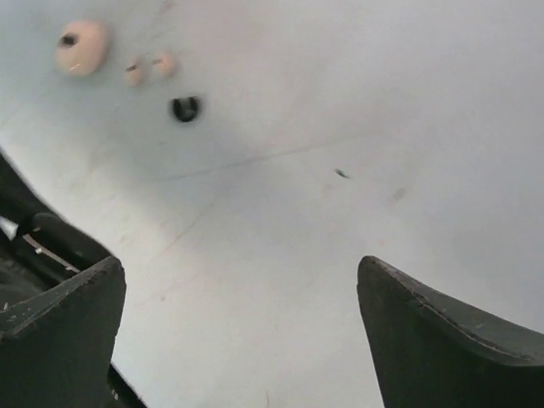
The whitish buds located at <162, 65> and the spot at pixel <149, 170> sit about 10 centimeters from each other.
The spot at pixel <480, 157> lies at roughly 35 centimeters from the camera.
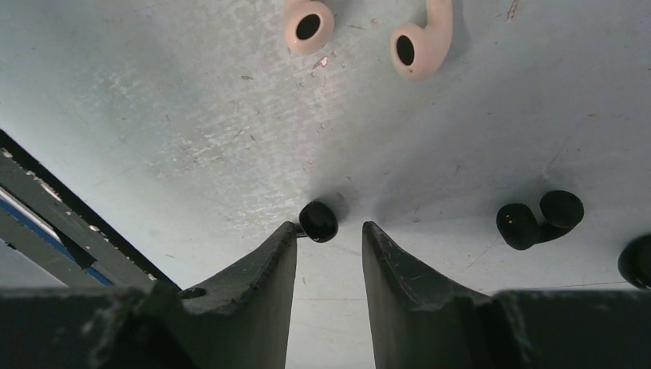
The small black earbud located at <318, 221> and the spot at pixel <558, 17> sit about 11 centimeters from each other.
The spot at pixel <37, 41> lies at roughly 14 centimeters from the camera.
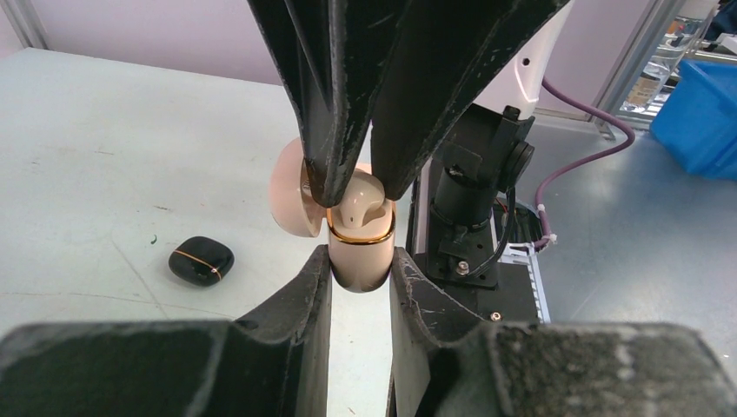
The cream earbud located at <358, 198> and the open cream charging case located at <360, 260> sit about 2 centimeters from each other.
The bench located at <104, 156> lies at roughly 46 centimeters from the camera.
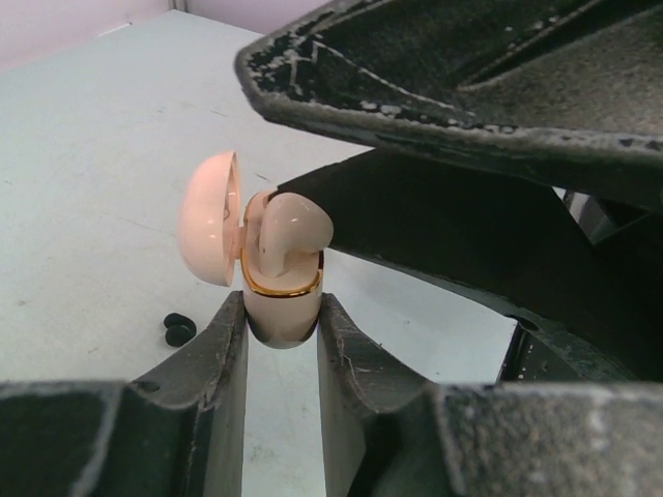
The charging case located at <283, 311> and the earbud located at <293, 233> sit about 2 centimeters from each other.
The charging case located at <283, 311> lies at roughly 12 centimeters from the camera.
